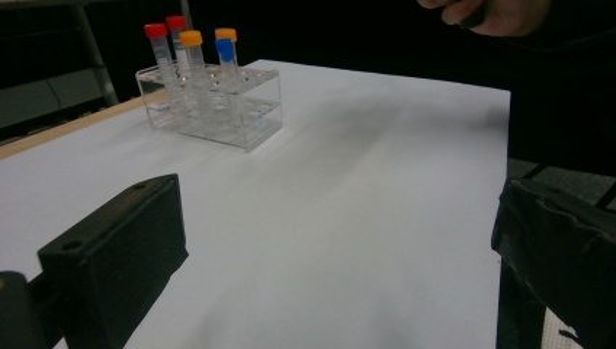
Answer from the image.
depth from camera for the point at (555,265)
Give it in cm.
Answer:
Depth: 7.0 cm.
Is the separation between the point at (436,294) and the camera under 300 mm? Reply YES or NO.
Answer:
YES.
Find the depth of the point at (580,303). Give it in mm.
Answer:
I'd say 65 mm.
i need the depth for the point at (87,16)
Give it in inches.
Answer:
Maybe 60.5 in.
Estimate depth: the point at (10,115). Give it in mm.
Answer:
1384 mm or so.
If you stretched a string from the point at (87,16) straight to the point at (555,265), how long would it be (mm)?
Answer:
~2021 mm
